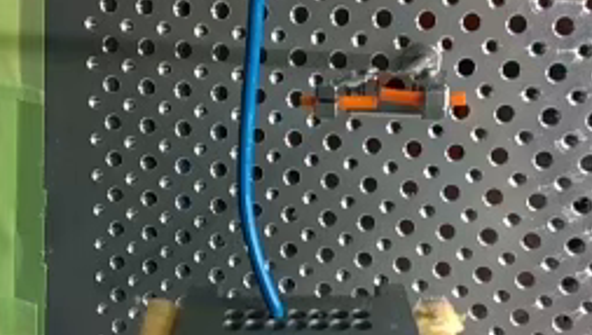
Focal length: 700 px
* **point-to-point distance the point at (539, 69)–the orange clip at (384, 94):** 6 inches
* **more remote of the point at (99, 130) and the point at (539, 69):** The point at (99, 130)
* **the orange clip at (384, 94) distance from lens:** 7 inches
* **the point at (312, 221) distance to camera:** 14 inches
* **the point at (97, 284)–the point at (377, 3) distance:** 8 inches
